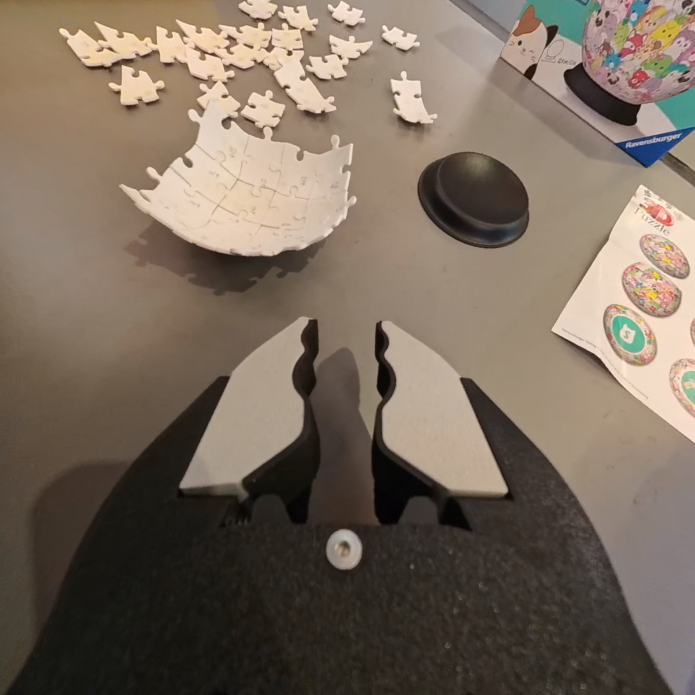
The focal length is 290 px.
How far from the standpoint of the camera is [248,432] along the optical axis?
7.4 centimetres

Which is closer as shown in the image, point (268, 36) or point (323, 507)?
point (323, 507)

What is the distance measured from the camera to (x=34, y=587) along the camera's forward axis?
0.114 meters

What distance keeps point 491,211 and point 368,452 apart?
18.9 cm

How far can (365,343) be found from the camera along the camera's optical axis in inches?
6.82

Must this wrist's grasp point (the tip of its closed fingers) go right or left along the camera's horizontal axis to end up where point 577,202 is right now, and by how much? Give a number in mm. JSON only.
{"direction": "right", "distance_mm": 197}

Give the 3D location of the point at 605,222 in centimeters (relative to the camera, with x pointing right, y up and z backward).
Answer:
(21.8, 10.5, -24.6)

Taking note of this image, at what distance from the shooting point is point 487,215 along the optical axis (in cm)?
20.9

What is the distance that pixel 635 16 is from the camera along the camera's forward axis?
23.6cm

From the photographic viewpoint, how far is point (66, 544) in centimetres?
12.0

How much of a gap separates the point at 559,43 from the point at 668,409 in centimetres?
33.9

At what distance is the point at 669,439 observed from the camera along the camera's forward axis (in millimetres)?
181

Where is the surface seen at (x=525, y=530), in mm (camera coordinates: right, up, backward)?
(34, -35, -56)

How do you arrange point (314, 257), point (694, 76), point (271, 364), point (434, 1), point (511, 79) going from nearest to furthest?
point (271, 364), point (314, 257), point (694, 76), point (511, 79), point (434, 1)

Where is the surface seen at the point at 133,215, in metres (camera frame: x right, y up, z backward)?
(-0.131, 0.081, -0.178)

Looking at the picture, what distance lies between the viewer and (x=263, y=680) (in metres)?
0.037

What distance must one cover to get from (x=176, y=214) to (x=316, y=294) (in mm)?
86

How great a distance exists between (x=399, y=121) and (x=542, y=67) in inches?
7.15

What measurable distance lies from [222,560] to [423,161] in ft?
0.911

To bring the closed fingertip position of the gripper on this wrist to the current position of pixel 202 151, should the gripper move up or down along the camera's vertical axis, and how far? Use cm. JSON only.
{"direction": "up", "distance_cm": 10.6}

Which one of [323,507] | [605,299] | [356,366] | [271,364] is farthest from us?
[605,299]

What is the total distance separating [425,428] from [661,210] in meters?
0.354

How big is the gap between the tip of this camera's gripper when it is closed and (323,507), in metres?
0.088

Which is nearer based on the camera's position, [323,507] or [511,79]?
[323,507]

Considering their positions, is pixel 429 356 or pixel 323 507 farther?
pixel 323 507

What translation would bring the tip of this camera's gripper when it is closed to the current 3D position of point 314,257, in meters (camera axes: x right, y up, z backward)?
(-0.021, 0.048, -0.046)

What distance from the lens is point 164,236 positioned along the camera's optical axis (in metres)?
0.176
